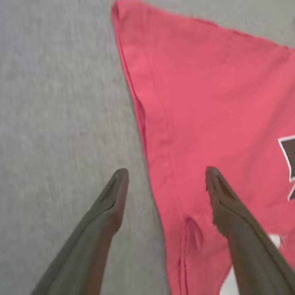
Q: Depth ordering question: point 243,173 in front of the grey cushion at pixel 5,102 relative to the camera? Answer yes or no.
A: no
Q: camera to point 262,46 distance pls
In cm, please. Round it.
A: 20 cm
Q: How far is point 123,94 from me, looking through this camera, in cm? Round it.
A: 13 cm
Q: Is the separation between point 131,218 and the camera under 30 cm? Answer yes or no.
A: yes
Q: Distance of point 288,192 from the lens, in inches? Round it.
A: 7 in
